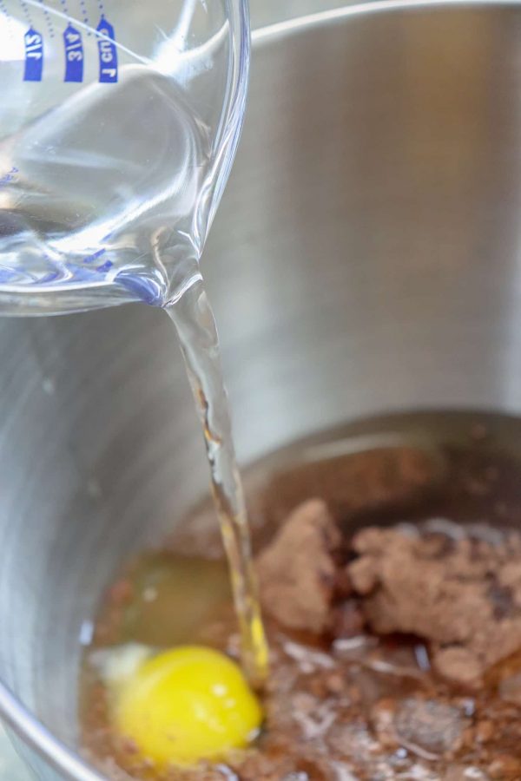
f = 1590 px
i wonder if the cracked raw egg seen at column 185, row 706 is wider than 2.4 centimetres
Yes.
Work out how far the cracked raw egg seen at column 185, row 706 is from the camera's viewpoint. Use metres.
Close to 0.43 metres.
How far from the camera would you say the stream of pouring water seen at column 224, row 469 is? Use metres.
Depth: 0.43 metres.
